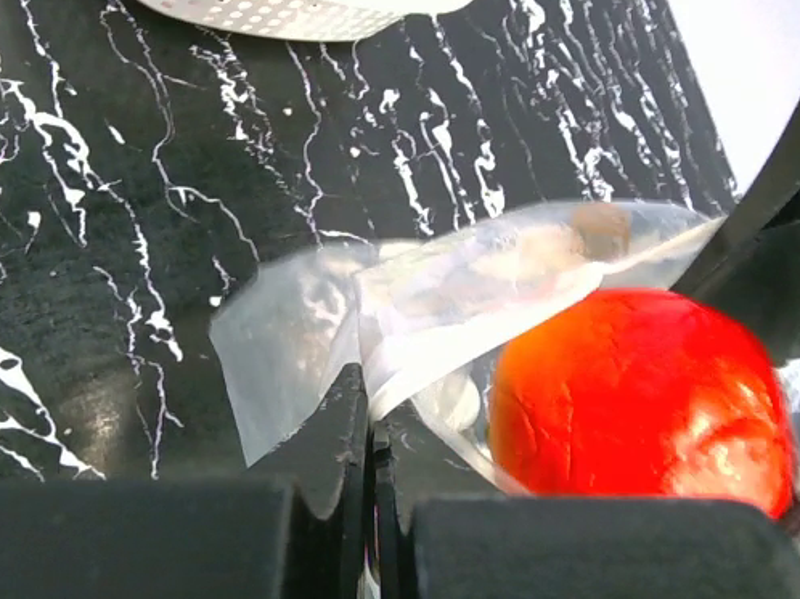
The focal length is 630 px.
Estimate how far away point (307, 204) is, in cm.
36.5
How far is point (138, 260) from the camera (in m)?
0.30
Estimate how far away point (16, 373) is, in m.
0.26
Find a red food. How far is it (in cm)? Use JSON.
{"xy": [640, 394], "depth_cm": 12.6}
